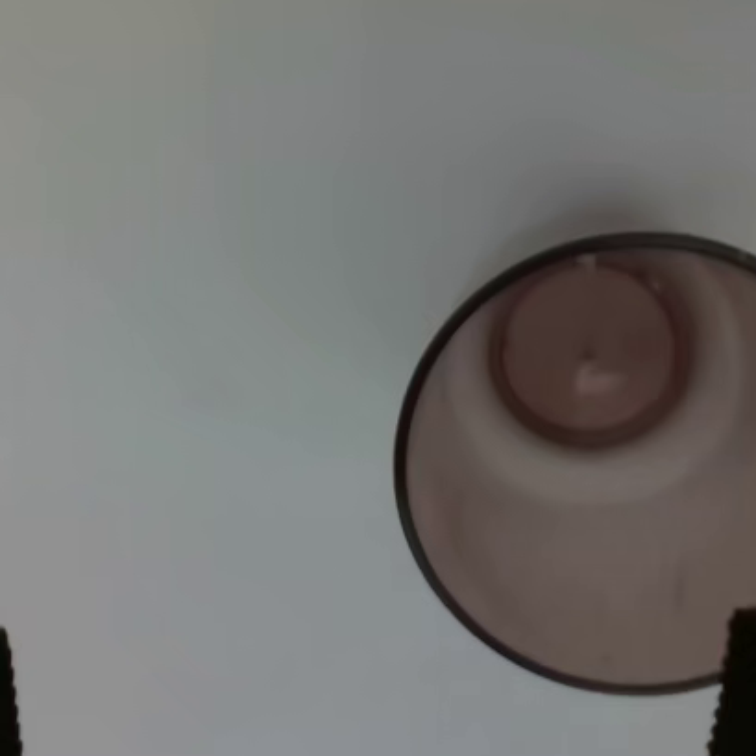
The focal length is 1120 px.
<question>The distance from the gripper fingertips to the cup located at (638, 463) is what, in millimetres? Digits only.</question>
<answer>155</answer>
